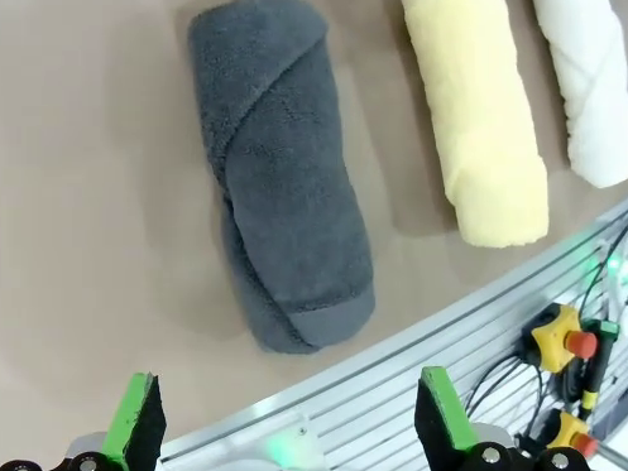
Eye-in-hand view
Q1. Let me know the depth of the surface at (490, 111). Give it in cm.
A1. 30.0 centimetres

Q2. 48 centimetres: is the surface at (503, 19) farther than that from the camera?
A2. no

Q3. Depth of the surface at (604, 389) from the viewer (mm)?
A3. 778 millimetres

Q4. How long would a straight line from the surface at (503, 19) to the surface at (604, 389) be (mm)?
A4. 824 millimetres

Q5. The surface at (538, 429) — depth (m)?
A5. 0.704 metres

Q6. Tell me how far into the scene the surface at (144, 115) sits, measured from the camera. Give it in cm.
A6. 27.5 centimetres

